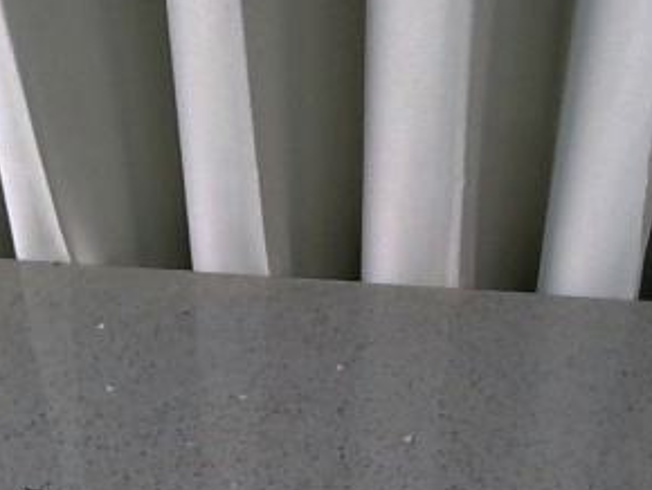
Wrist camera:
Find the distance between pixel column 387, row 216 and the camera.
Roughly 65.0 centimetres from the viewpoint.
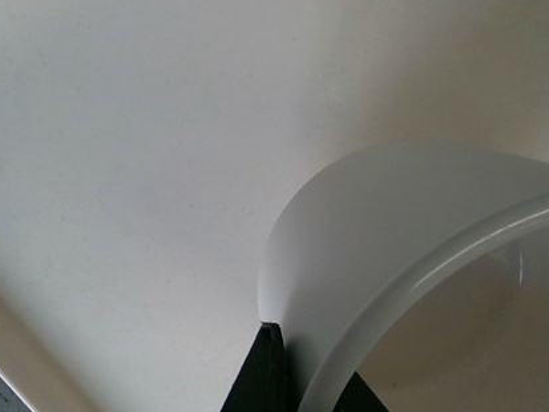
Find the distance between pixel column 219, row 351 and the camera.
Roughly 19.9 centimetres from the viewpoint.
